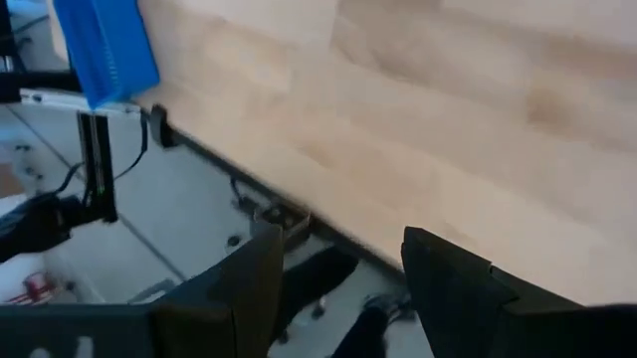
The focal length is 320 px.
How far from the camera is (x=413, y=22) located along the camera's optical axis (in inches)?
8.79

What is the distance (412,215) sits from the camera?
0.265m

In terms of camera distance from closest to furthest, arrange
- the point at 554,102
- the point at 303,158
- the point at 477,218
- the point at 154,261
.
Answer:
the point at 554,102, the point at 477,218, the point at 303,158, the point at 154,261

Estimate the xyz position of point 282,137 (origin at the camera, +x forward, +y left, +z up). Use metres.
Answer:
(0.327, 0.034, 0.046)

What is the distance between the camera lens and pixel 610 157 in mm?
182

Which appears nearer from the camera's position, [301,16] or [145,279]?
[301,16]

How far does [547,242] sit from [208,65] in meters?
0.359

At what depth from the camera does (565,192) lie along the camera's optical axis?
198 mm

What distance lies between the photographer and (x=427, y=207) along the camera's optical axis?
25.5 centimetres

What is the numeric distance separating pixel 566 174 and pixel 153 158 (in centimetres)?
235.0

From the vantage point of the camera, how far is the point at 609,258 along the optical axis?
0.638ft

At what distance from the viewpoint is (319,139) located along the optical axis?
30.0 cm

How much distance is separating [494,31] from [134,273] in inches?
136.18

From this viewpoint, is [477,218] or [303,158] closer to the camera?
[477,218]

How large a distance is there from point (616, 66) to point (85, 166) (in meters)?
0.736

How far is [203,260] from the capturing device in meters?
2.126

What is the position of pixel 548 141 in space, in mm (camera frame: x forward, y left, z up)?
(196, -143, 26)
